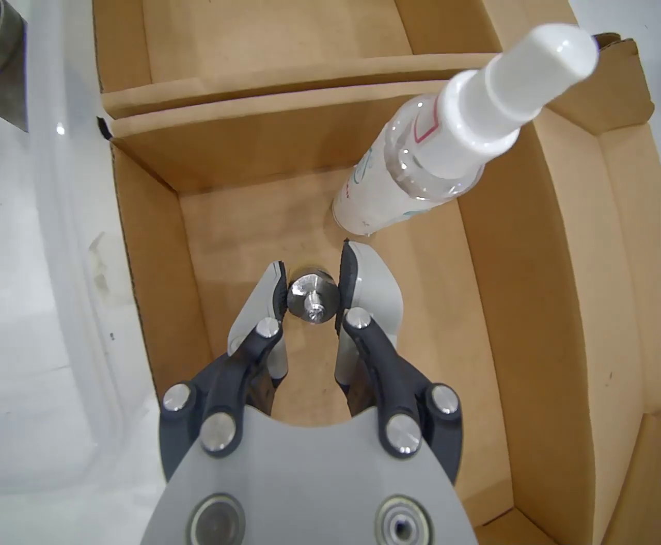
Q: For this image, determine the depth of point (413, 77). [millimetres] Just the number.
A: 123
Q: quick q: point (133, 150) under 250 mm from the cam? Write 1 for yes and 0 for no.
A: 1
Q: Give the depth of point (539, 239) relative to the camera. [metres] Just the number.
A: 0.143
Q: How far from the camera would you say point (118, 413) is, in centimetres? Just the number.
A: 6.9
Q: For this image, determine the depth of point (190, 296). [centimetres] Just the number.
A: 15.0
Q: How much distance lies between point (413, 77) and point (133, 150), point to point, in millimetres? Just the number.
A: 143
